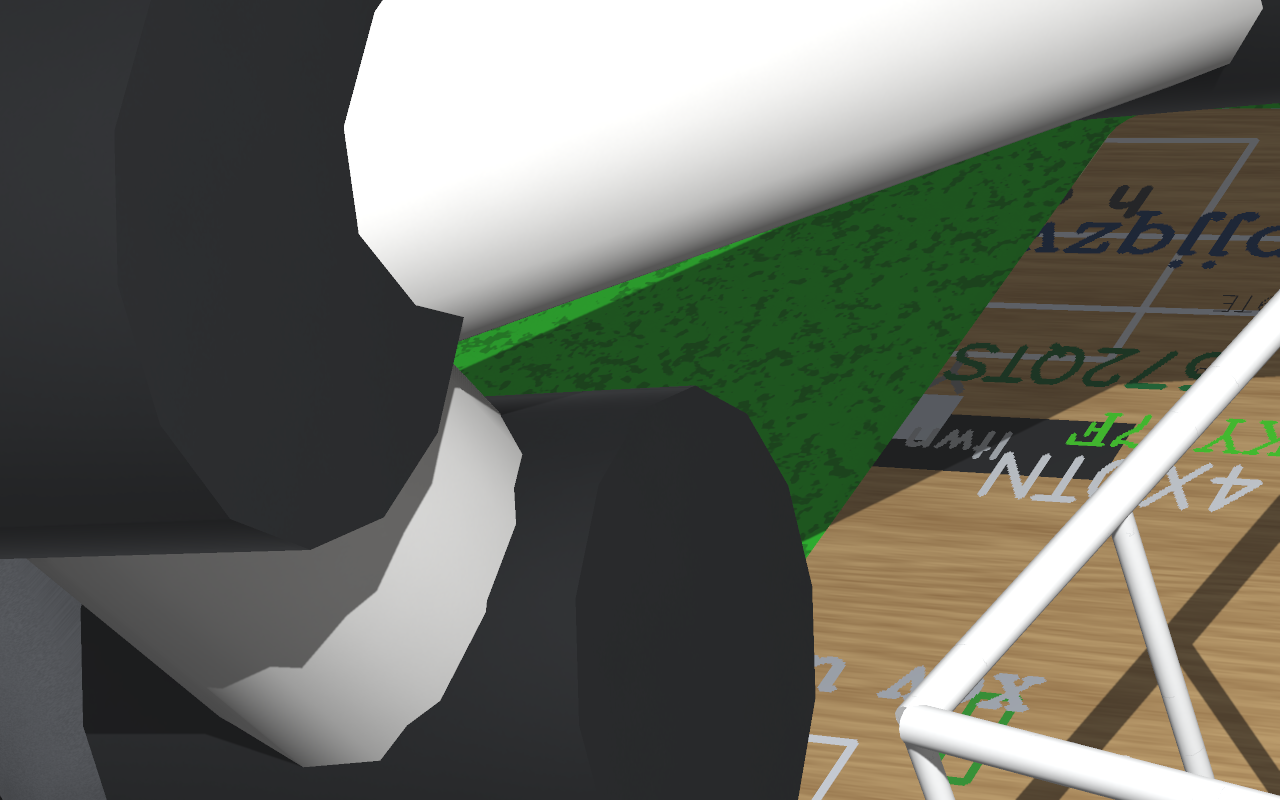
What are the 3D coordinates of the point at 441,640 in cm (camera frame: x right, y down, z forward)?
(-3.7, 4.4, 66.4)

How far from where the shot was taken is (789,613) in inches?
29.08

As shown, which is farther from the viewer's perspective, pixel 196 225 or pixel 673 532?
pixel 673 532

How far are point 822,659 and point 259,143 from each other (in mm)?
409

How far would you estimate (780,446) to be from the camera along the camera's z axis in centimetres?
105.0

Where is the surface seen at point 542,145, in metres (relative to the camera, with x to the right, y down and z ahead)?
(-0.017, -0.043, 0.617)

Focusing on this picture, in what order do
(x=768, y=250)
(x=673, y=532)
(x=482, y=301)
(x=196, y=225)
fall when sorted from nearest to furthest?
(x=196, y=225)
(x=482, y=301)
(x=673, y=532)
(x=768, y=250)

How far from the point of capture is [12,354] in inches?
21.81

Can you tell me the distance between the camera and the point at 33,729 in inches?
36.70

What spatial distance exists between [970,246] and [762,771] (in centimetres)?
41.0

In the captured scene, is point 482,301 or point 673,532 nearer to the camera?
point 482,301

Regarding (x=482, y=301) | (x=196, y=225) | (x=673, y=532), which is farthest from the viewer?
(x=673, y=532)

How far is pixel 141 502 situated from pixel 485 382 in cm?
56.9

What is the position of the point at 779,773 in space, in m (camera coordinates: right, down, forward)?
(0.028, 0.076, 0.731)

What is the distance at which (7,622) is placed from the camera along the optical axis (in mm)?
916

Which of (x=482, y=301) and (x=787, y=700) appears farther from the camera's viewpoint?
(x=787, y=700)

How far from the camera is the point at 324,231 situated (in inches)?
23.24

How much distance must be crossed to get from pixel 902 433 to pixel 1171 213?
118 millimetres

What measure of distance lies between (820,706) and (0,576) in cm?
21.3

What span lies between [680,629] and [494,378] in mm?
445

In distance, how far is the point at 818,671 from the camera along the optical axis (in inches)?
37.40

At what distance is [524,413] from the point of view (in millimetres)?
699

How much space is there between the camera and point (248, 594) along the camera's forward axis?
24.94 inches
